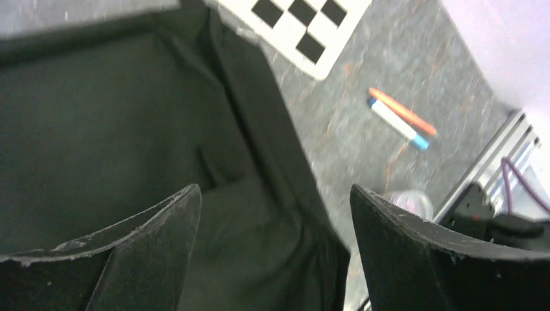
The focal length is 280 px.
The gap between the jaw tips and the white pen @ (x=384, y=113) is about 32cm.
Lining my fingers up with the orange pen @ (x=401, y=111) takes a sideways move of 19cm right.
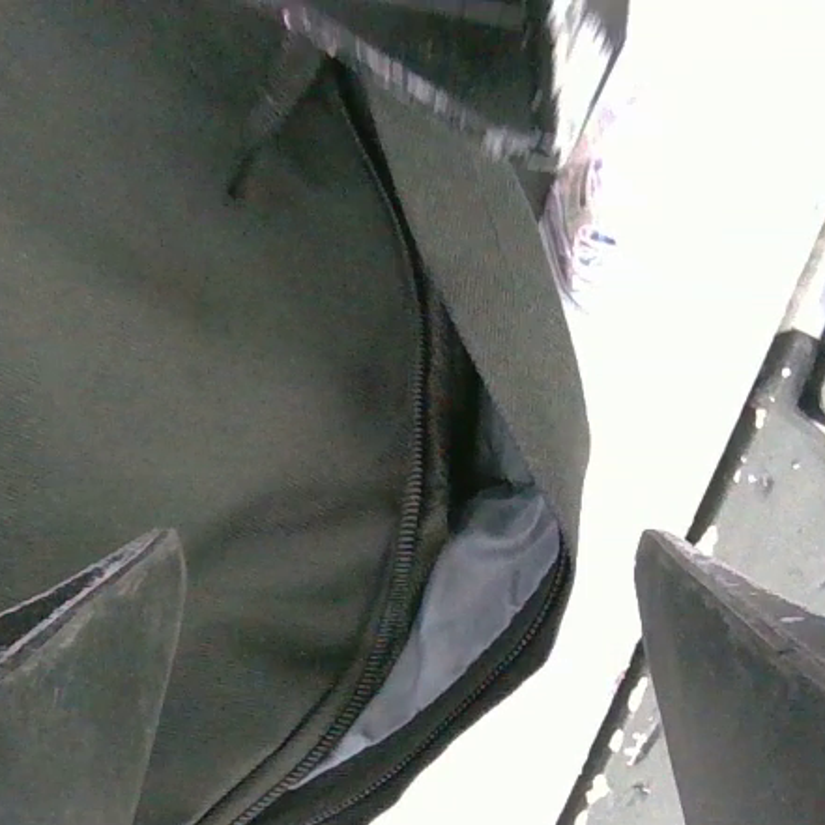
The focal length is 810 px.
The gap between the jaw tips and the bag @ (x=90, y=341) is about 10cm.
